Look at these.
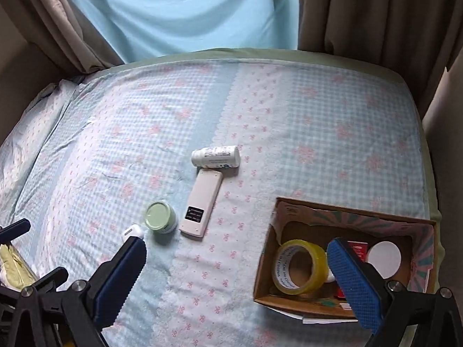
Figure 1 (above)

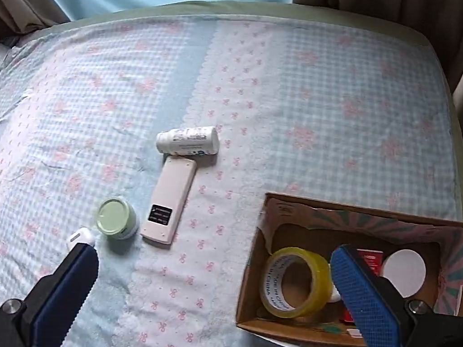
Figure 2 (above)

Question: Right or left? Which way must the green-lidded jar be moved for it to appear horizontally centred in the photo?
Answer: right

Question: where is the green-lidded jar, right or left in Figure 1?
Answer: left

